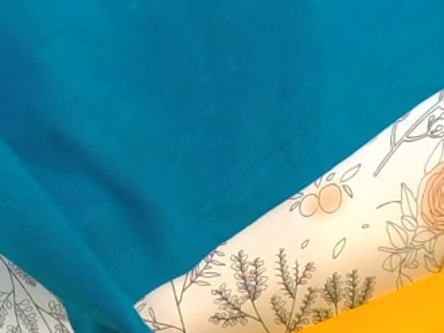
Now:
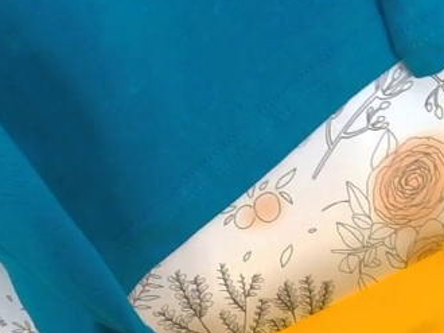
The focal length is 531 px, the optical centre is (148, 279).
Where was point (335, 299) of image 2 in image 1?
[374, 296]
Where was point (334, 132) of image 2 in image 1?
[398, 135]
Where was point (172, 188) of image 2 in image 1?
[251, 167]
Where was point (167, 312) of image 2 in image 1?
[224, 291]
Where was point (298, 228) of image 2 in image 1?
[353, 222]
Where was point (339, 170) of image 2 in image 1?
[397, 171]
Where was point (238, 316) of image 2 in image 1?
[287, 302]
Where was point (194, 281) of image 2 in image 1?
[254, 262]
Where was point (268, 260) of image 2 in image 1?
[322, 250]
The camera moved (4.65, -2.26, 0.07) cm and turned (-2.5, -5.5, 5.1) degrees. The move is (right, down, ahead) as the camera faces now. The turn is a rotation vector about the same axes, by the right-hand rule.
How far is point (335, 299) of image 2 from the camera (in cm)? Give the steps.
In image 1: (374, 296)
Lens distortion: small
Without the rotation = (374, 296) rotated by (2.5, 5.5, -5.1) degrees = (437, 250)
Disparity in x = 437 - 335 = 102 px
Pixels from centre = 437 - 148 = 289 px
Depth = (focal length · move right - pixels from centre · move ahead) / disparity = (531 · 4.65 - 289 · 0.07) / 102 = (2469.15 - 20.23) / 102 = 2448.92 / 102 = 24.0 cm
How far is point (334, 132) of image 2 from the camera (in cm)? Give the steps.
In image 1: (398, 135)
Lens distortion: small
Without the rotation = (398, 135) rotated by (2.5, 5.5, -5.1) degrees = (451, 76)
Disparity in x = 451 - 334 = 117 px
Pixels from centre = 451 - 148 = 303 px
Depth = (focal length · move right - pixels from centre · move ahead) / disparity = (531 · 4.65 - 303 · 0.07) / 117 = (2469.15 - 21.21) / 117 = 2447.94 / 117 = 20.9 cm
